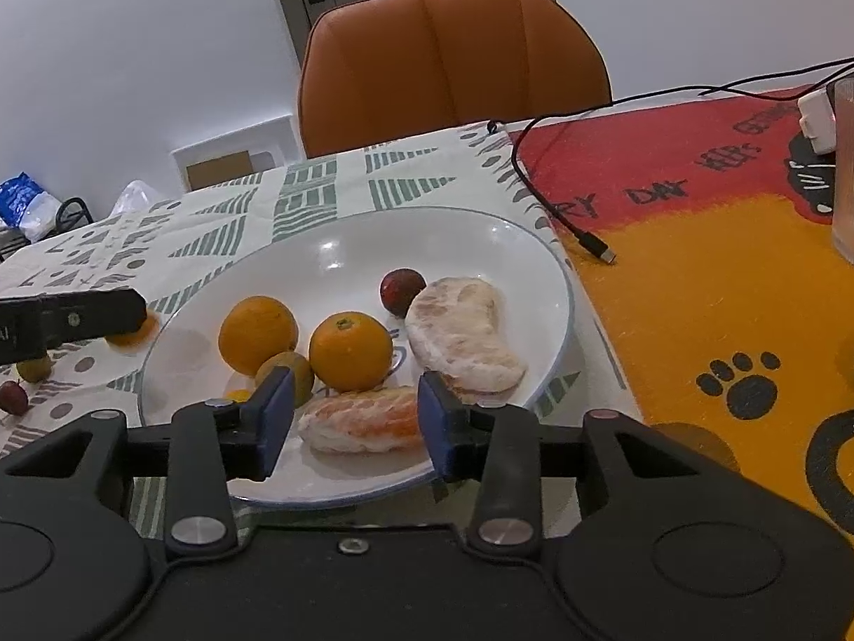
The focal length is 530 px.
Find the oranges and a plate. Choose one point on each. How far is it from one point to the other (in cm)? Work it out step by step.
Oranges: at (348, 351), depth ~ 22.8 cm
Plate: at (534, 241), depth ~ 24.9 cm
Offset in the image plane ~ 10.4 cm
Depth offset = 24.9 - 22.8 = 2.1 cm
Total distance = sqrt(offset in the image plane**2 + depth offset**2) = sqrt(10.4**2 + 2.1**2) = 10.6 cm
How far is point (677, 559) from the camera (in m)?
0.044
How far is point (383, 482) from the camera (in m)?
0.155
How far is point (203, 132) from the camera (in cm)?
178.2
